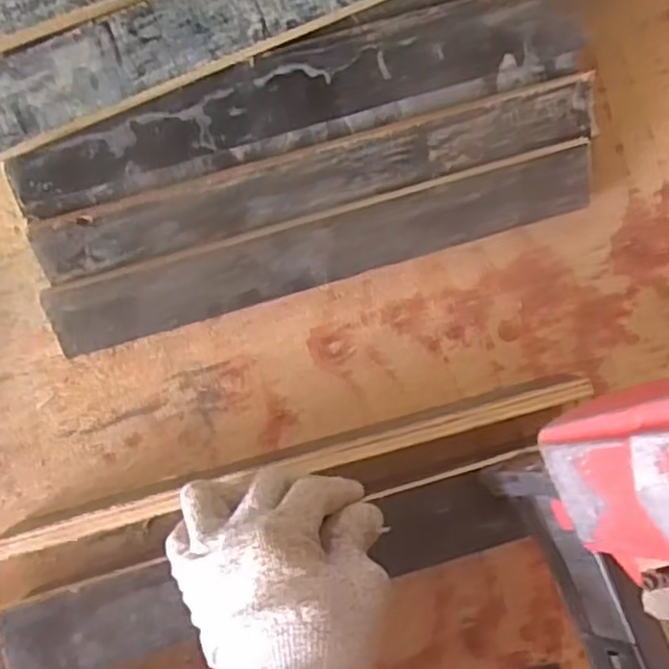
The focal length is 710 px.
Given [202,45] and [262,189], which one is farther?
[262,189]

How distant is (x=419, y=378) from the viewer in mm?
487

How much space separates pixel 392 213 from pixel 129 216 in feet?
0.555

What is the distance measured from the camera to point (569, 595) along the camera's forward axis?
37.7 centimetres

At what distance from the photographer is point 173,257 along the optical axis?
0.463 m

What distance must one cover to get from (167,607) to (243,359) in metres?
0.162

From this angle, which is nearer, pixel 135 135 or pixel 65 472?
pixel 135 135

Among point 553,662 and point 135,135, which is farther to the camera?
point 553,662

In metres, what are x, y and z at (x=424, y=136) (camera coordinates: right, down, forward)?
(0.058, -0.127, 0.458)

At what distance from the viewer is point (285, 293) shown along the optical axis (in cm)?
47.9

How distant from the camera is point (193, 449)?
475mm

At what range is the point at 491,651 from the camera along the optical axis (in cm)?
47.0

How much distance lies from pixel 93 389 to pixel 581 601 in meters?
0.325

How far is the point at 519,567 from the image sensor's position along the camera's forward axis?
0.475 meters

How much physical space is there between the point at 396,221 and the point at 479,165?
6.6cm

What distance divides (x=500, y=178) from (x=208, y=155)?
192 millimetres

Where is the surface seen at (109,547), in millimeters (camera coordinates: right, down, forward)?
(-148, 140, 466)

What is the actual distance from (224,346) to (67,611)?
0.610ft

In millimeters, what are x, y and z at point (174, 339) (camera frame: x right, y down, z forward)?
(-109, 4, 482)

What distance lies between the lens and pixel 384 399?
0.484 meters

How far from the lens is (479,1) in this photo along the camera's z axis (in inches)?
17.13
